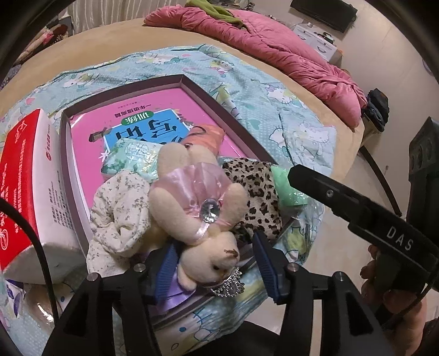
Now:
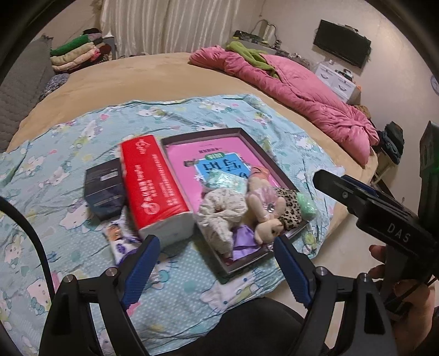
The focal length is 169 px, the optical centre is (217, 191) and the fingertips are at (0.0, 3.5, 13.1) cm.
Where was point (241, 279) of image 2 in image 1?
[175, 329]
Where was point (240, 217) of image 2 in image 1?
[119, 249]
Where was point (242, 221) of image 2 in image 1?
[149, 246]
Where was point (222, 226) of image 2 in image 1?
[96, 267]
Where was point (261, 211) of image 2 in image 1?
[183, 225]
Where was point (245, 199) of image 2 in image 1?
[147, 199]
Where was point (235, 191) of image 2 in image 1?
[141, 177]
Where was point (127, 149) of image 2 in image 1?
[8, 139]
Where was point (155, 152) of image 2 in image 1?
[27, 136]
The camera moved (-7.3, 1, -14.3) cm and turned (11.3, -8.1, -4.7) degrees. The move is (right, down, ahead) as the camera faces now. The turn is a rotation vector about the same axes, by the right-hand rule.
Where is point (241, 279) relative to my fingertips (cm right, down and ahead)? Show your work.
Match in image 1: (175, 329)
Lens distortion: too large to triangulate
Depth ≈ 23.7 cm
Right of the camera ≈ 3.6 cm
Down from the camera ≈ 13.8 cm
From the fingertips = (right, down, depth) - fingertips = (3.6, 13.8, 23.7) - (0.0, 3.5, 13.1) = (3.6, 10.3, 10.6) cm
If I closed now, would that point be between the fingertips? no
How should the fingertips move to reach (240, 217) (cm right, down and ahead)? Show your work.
Match in image 1: (119, 249)
Lens distortion: large, but it has little effect on this depth
Corrected for the turn = (119, 249) rotated by (-11.3, 8.1, 4.7) degrees = (136, 276)
Shift in x = 136 - 240 = -104 px
Pixels from centre = 136 - 217 = -81 px
Depth = (focal length · move right - pixels from centre · move ahead) / shift = (169 · (-7.3) - (-81) · (-14.3)) / (-104) = (-1233.7 - 1158.3) / (-104) = -2392 / (-104) = 23.0 cm
Right of the camera = (x - centre x) · depth / focal length = (240 - 217) · 23.0 / 169 = 3.1 cm
Down from the camera = (y - centre y) · depth / focal length = (217 - 191) · 23.0 / 169 = 3.5 cm
From the fingertips = (right, down, depth) - fingertips = (3.1, 3.5, 23.0) - (0.0, 3.5, 13.1) = (3.1, 0.0, 9.9) cm
If I closed now, would that point be between the fingertips? no
